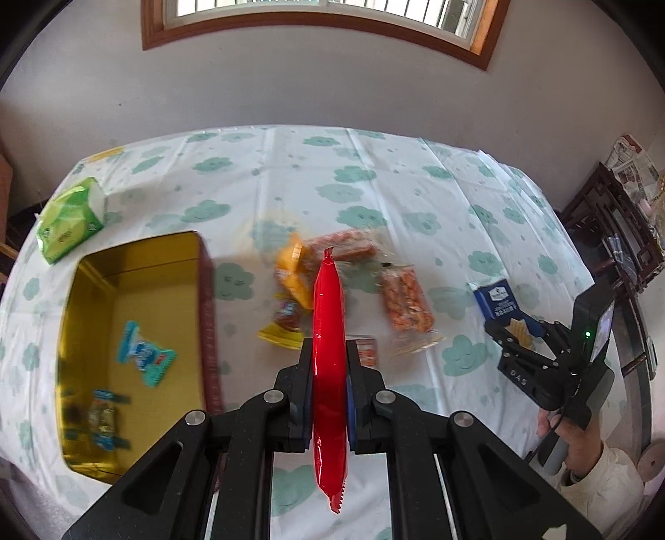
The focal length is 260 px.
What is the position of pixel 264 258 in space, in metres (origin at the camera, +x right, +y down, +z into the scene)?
(-0.074, -0.027, 0.279)

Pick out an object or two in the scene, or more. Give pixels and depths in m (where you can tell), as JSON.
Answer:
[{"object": "green tissue pack", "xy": [69, 220]}, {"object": "yellow sweet", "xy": [281, 332], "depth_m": 0.219}, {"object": "thin red packet", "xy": [328, 299], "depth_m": 0.118}, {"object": "orange packet", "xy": [291, 270], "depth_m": 0.227}, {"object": "open toffee tin", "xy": [208, 291], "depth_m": 0.226}]

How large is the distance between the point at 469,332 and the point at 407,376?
0.099 m

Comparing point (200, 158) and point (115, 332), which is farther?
point (200, 158)

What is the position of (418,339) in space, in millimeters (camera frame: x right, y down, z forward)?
(91, 59, 251)

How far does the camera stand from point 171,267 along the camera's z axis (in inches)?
10.02

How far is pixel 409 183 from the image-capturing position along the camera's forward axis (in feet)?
1.283

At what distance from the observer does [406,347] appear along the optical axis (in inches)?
9.67

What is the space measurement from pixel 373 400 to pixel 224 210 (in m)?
0.312

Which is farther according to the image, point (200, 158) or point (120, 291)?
point (200, 158)

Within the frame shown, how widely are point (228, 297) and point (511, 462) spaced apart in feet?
0.852

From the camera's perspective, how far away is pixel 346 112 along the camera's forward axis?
97.3cm

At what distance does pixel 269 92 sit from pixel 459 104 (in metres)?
0.903

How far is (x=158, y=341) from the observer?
212 millimetres

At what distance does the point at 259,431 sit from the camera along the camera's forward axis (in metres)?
0.058

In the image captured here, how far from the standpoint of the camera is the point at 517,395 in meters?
0.224

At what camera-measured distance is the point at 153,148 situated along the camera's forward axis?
0.389 m

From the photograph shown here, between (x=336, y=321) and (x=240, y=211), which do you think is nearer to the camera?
(x=336, y=321)
